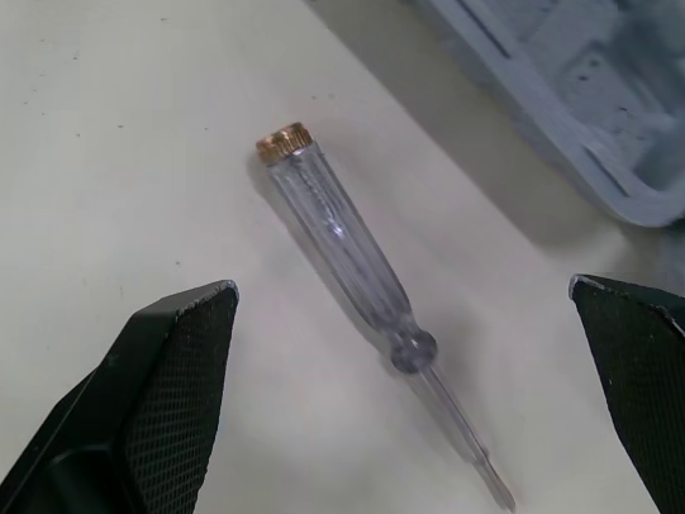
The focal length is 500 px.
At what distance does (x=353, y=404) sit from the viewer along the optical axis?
0.133 m

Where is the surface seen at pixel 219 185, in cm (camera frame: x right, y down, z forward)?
(-2.9, -1.7, 11.8)

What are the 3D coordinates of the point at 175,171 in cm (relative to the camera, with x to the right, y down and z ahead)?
(-3.9, -2.0, 11.6)

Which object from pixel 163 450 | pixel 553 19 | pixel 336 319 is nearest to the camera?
pixel 163 450

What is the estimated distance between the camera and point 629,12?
0.107 metres

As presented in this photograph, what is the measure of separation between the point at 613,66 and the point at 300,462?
125mm

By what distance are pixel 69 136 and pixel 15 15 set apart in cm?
2.6

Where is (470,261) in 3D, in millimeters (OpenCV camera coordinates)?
(33, 1, 127)

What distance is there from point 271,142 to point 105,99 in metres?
0.038

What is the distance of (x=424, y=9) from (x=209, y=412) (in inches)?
3.48

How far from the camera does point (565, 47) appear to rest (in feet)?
0.351

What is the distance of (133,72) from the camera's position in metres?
0.111

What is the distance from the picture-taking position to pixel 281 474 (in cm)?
13.3

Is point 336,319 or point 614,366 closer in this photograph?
point 614,366

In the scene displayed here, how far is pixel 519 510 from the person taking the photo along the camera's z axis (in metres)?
0.142

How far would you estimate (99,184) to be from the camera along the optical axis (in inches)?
4.54

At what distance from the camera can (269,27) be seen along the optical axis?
0.363 feet

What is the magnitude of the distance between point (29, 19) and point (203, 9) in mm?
36

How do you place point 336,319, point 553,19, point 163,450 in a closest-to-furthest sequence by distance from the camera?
point 163,450
point 553,19
point 336,319

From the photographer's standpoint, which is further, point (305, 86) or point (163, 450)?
point (305, 86)

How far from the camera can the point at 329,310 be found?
127 mm

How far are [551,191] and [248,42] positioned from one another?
0.081 m

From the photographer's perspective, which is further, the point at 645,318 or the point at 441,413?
the point at 441,413
